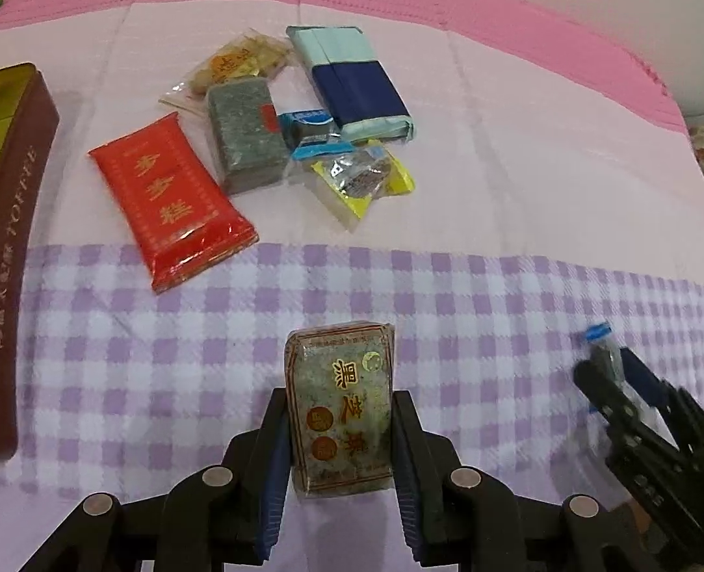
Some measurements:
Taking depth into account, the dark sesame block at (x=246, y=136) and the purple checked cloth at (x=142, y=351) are 0.125 meters apart.
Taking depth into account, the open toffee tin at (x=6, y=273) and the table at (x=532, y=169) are 0.365 meters apart.
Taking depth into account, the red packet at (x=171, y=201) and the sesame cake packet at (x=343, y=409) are 0.151 meters apart.
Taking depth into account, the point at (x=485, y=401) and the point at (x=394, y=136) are 0.179 meters apart.
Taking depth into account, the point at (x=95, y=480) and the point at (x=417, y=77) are 0.351 meters apart.
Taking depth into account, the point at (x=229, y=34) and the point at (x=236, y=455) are 0.306 meters apart.
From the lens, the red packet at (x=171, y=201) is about 0.196 meters away.
